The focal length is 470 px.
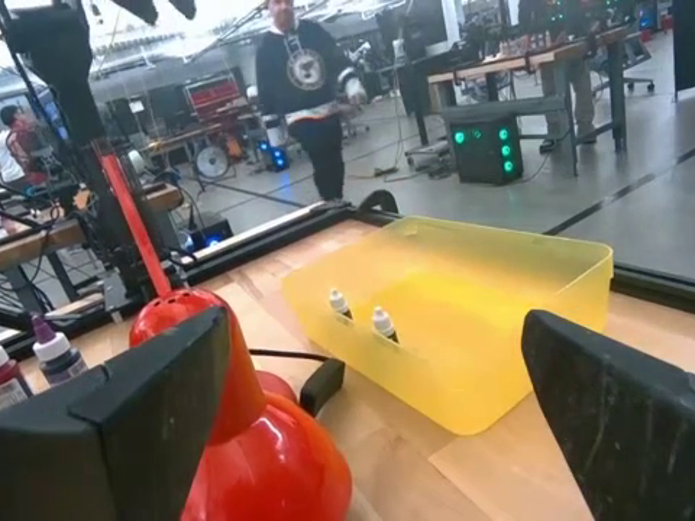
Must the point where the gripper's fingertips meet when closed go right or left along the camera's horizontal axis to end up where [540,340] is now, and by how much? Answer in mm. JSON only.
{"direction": "right", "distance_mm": 33}

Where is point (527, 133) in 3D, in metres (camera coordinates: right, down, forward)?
(1.362, -0.958, 3.583)

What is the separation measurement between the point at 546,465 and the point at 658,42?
521.6 centimetres

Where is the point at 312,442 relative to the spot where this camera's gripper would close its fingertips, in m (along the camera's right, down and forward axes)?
(-0.027, 0.081, 0.148)

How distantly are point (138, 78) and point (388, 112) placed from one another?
215.7 centimetres

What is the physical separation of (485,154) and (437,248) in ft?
10.015

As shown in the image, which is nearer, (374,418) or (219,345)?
(219,345)

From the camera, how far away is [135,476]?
6.5 centimetres

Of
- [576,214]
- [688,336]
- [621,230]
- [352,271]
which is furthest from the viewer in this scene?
[576,214]

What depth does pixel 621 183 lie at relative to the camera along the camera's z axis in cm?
278.6

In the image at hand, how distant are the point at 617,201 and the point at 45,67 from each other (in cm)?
276.7

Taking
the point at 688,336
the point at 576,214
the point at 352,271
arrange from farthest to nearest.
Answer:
the point at 576,214
the point at 352,271
the point at 688,336

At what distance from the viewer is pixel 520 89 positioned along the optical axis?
360.7 cm

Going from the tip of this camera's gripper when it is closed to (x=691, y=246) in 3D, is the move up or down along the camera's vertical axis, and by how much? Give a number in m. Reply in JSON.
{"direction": "up", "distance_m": 0.076}

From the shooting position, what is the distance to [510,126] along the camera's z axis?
10.699 ft

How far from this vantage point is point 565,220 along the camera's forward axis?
8.328 ft

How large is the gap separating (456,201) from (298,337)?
9.592 ft

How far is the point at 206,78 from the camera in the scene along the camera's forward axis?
4.070 meters

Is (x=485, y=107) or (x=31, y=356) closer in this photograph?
(x=31, y=356)

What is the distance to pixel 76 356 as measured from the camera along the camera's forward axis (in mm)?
433

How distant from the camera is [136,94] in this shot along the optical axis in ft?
12.541

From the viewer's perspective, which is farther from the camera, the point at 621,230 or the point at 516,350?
the point at 621,230

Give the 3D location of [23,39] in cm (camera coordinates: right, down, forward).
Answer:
(-36.4, -24.8, 51.4)

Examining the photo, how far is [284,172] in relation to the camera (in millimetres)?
4356

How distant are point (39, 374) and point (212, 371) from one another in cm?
64.1

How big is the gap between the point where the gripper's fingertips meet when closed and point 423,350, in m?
0.325

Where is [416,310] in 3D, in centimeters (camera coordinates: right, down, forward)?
(7.2, 5.2, 49.4)
